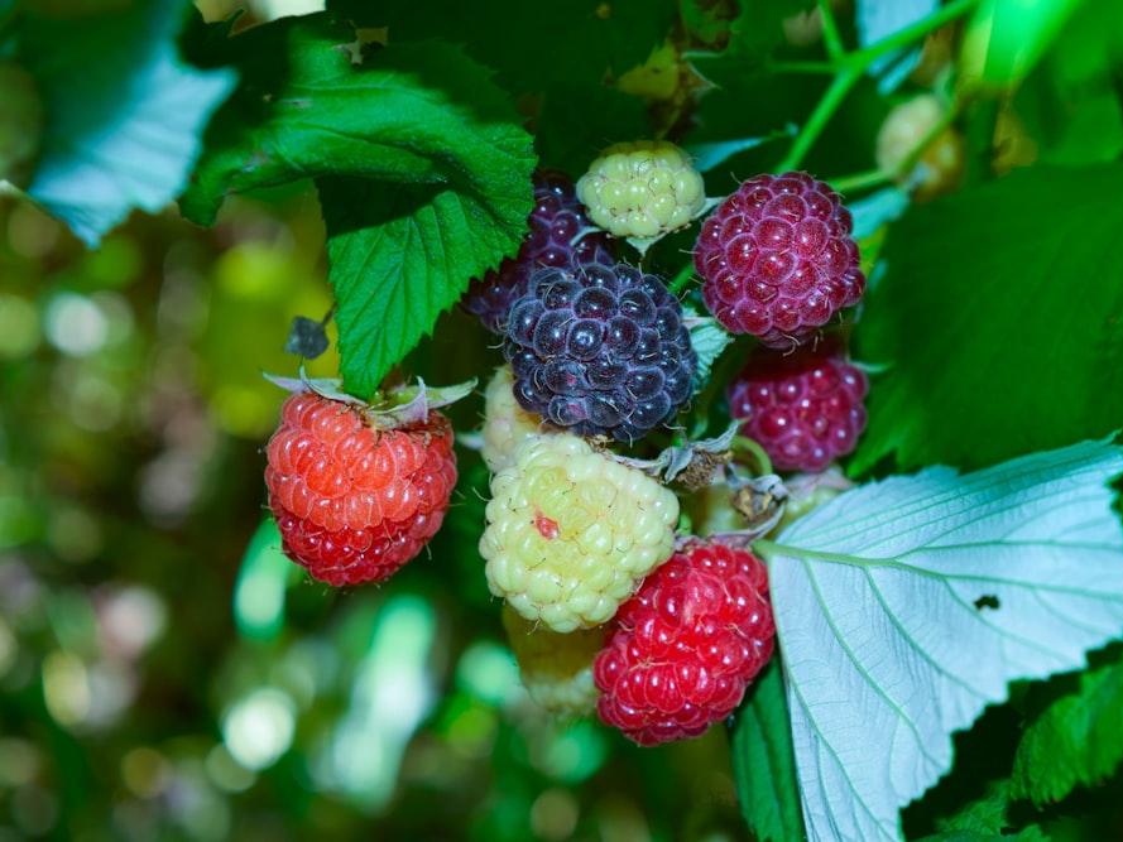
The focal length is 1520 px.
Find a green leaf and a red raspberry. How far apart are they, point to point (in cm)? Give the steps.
Green leaf: pixel (377, 171), depth ≈ 9.8 cm
Red raspberry: pixel (685, 645), depth ≈ 10.8 cm
Difference across the image ≈ 3.8 cm
Depth difference = 10.8 − 9.8 = 1.0 cm
Distance = √(difference across the image² + depth difference²) = √(3.8² + 1.0²) = 3.9 cm
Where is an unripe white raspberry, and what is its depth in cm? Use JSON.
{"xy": [572, 532], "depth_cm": 10.3}
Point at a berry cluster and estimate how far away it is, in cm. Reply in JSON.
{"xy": [570, 424], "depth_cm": 10.4}
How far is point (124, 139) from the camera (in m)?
0.085
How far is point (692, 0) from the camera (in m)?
0.121
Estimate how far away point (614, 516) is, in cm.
10.3
